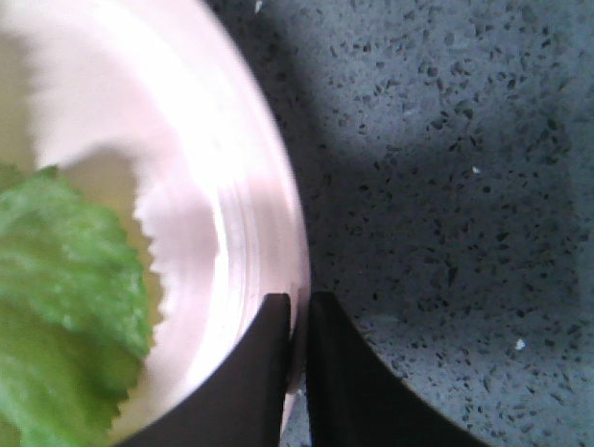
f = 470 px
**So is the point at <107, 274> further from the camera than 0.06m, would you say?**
yes

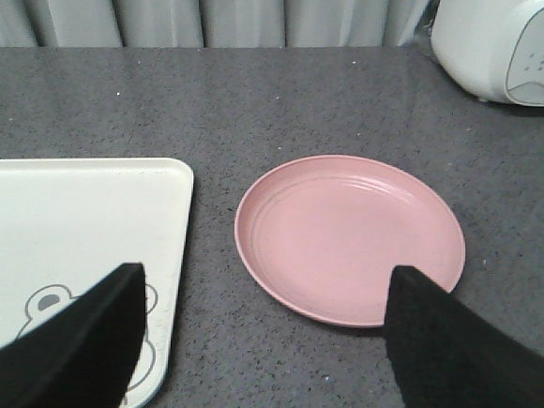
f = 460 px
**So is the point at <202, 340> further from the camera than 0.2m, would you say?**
yes

